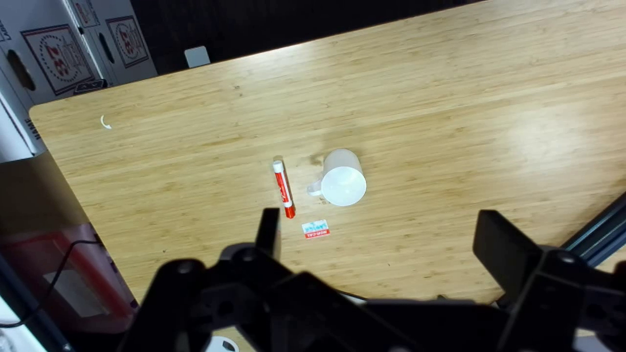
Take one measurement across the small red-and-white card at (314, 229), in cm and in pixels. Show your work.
True size ≈ 5.2 cm
Edges: (303, 232), (328, 226)
Size in the image = √((328 − 303)² + (232 − 226)²) = 26 px
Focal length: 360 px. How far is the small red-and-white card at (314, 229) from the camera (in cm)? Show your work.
Distance from the camera = focal length × true size ÷ size in the image = 360 × 5.2 ÷ 26 = 72.0 cm
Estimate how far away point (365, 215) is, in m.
0.71
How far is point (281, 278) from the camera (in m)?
0.10
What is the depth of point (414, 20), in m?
0.53
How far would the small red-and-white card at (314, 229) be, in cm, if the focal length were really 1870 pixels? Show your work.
Distance from the camera = focal length × true size ÷ size in the image = 1870 × 5.2 ÷ 26 = 374.0 cm
